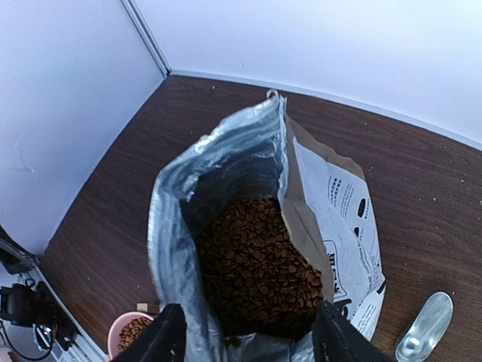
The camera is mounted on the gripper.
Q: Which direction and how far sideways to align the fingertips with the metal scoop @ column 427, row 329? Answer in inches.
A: right: 10.0 in
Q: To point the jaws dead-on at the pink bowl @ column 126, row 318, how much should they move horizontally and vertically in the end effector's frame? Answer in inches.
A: left: 8.0 in, down: 10.6 in
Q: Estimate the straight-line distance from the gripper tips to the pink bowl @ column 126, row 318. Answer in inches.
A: 14.8 in
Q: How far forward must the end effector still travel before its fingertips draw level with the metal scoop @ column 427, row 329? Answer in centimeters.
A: 8.3 cm
